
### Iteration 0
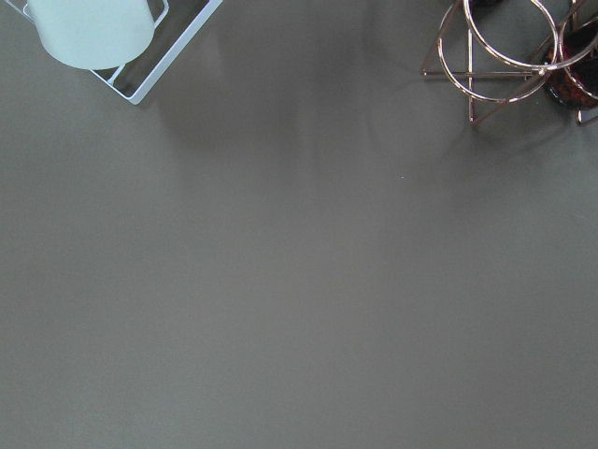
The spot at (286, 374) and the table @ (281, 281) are 77 mm apart.

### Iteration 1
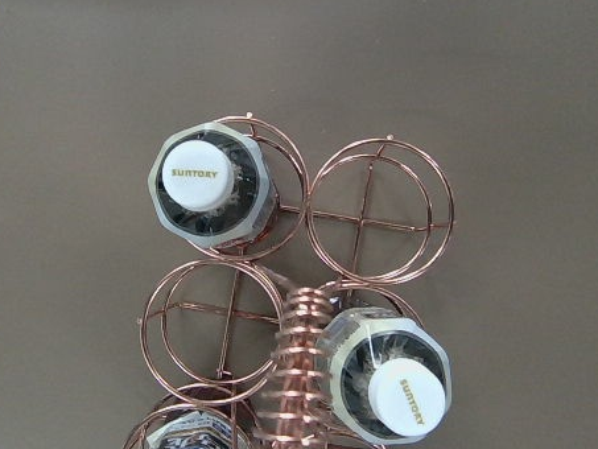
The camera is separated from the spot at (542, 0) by 493 mm.

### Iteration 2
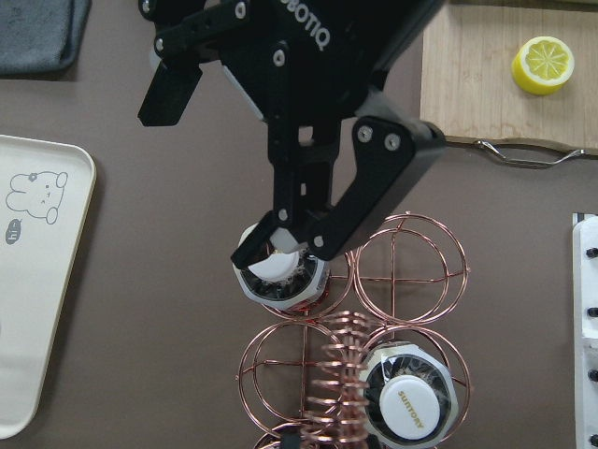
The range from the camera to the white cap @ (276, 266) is 321 mm.
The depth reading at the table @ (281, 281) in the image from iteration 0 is 370 mm.
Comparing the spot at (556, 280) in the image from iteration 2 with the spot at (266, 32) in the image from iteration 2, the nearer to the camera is the spot at (266, 32) in the image from iteration 2.
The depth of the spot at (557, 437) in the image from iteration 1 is 475 mm.
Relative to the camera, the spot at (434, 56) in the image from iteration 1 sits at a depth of 490 mm.
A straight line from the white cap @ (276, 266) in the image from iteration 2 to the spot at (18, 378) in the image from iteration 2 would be 320 mm long.
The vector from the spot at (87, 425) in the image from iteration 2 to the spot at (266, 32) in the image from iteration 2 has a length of 431 mm.
